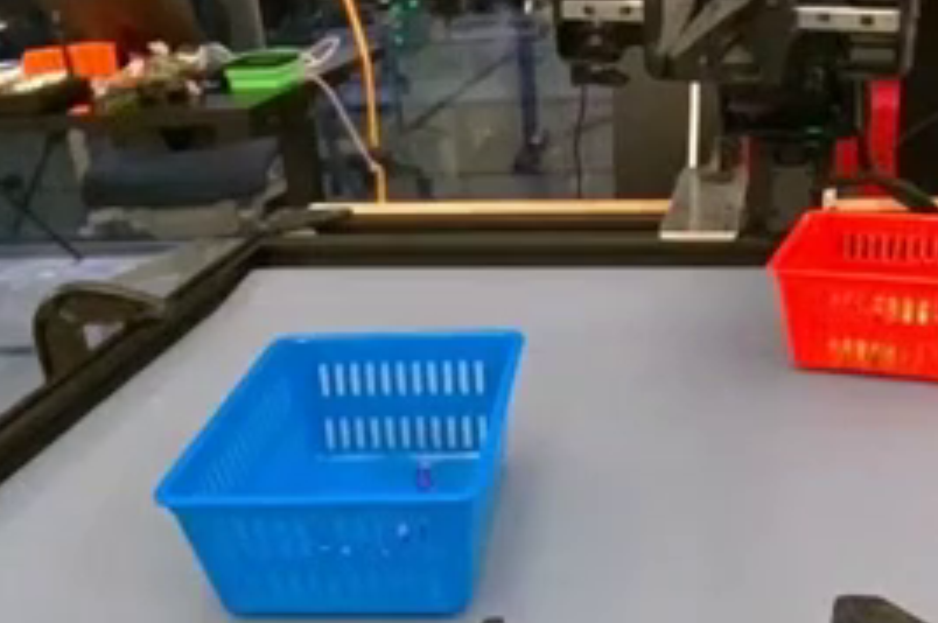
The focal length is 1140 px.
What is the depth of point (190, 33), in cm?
209.4
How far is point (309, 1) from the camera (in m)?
2.85
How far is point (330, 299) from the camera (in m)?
0.72
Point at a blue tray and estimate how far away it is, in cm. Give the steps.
Position in the image: (362, 519)
Endpoints: (169, 474), (498, 474)
Size in pixels = 498 - 169 = 329 px
Physical size ≈ 11.7 cm
Distance from the camera = focal length * physical size / size in pixels = 1140 * 11.7 / 329 = 40.5 cm
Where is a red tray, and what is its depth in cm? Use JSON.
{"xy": [929, 299], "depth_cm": 53.1}
